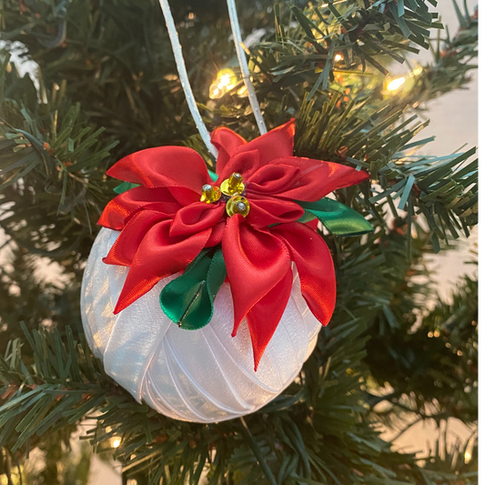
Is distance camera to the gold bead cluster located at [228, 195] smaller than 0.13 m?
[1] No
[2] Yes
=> 1
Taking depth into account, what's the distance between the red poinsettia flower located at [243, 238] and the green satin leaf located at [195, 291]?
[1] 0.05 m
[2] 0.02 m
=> 2
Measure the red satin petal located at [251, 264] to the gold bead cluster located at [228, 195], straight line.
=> 0.03 m
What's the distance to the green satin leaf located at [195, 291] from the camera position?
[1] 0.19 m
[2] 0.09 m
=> 1
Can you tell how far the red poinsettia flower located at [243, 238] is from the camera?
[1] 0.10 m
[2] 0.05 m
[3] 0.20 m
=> 3
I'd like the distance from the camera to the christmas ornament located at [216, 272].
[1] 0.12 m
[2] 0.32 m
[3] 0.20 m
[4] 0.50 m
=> 3
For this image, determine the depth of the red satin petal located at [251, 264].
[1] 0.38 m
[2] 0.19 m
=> 2
